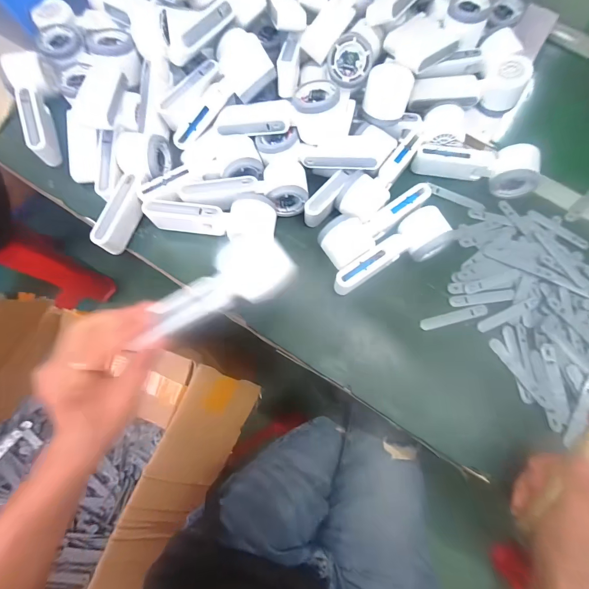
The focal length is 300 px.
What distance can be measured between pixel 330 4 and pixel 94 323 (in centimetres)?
51.0

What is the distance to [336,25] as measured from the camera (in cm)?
43.4

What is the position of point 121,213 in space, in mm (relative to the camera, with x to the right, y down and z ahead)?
(-220, -102, 391)

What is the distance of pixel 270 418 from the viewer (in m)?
0.866

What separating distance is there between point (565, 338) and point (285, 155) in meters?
0.435

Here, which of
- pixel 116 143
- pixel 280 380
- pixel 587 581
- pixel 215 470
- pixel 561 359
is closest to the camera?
pixel 587 581

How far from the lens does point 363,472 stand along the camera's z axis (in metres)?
0.441

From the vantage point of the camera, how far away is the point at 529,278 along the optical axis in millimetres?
407

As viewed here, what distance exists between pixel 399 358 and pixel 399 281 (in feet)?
0.330

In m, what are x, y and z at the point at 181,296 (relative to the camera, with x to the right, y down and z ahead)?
(-0.101, 0.002, 0.274)

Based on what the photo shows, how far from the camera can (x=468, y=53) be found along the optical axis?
45.0 cm

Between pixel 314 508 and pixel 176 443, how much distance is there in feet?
0.907

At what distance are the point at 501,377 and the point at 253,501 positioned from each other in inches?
14.53

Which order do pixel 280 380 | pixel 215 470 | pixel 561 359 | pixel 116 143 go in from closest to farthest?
pixel 561 359 < pixel 116 143 < pixel 215 470 < pixel 280 380

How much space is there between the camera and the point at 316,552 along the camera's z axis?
0.398 m

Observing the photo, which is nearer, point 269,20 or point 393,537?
point 393,537

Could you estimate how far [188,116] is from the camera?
1.417ft

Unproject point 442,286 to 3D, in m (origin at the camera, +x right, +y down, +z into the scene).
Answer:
(0.200, -0.011, 0.407)

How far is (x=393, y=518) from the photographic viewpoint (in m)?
0.403

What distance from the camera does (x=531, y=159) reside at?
0.406m

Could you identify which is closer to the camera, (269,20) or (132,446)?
(269,20)

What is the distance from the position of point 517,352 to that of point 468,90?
38.9 centimetres

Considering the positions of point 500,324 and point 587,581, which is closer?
point 587,581
